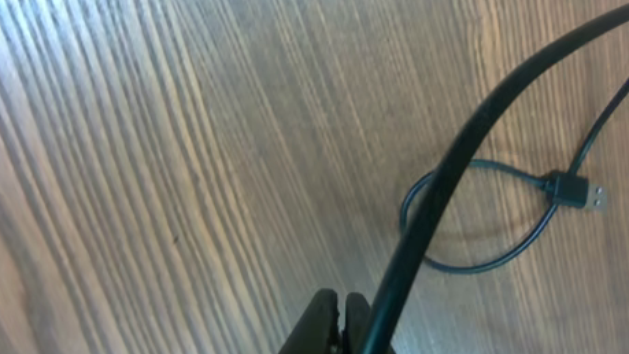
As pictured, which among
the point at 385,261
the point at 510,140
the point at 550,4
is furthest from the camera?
the point at 385,261

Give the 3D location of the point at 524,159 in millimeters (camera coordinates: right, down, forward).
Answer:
(102, -8, 208)

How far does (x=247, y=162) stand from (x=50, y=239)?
11.0 centimetres

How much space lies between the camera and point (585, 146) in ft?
0.667

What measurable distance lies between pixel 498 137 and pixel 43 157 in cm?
21.8

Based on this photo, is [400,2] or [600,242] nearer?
[400,2]

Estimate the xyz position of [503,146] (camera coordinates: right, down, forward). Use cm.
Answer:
(9.1, -1.5, 20.7)

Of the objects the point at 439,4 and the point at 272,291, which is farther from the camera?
the point at 272,291

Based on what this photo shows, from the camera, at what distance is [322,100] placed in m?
0.204

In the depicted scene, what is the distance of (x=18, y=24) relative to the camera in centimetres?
20.1

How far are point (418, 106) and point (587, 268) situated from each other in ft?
0.414

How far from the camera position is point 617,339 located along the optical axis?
0.237 metres

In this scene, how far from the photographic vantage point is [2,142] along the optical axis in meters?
0.219

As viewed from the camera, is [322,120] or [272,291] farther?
[272,291]

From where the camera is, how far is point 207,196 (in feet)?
0.729

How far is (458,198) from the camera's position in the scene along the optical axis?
8.52 inches

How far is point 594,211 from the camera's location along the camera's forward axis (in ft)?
0.705

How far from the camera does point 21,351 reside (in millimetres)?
257

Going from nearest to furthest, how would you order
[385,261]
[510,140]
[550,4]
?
[550,4]
[510,140]
[385,261]

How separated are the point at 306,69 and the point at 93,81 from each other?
0.097 m

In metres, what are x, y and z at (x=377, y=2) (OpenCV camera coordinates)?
(0.028, -0.076, 0.189)

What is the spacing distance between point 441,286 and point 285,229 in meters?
0.087

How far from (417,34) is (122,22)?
0.130m
